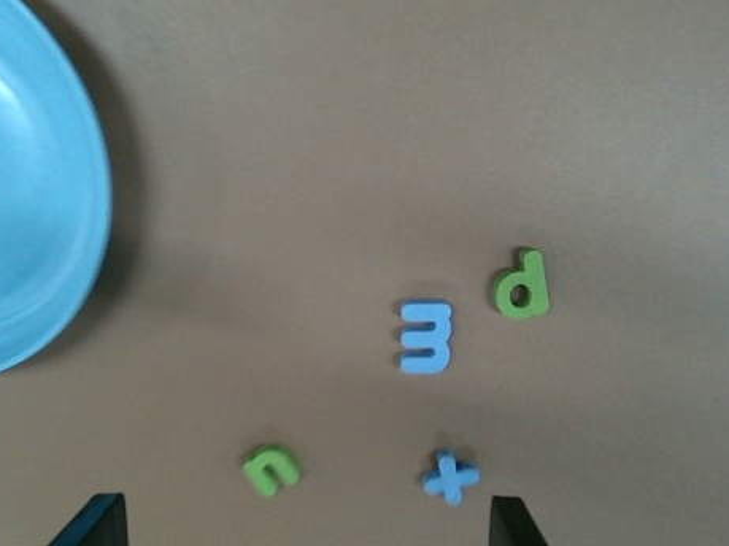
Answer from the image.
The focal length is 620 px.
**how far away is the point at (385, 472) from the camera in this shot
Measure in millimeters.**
About 330 mm

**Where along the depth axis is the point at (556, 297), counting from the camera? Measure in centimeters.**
About 31 cm

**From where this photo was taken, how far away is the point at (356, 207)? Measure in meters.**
About 0.30 m

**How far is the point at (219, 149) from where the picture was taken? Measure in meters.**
About 0.29 m

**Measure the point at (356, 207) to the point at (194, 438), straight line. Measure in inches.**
About 6 in

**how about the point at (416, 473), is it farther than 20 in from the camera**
Nope

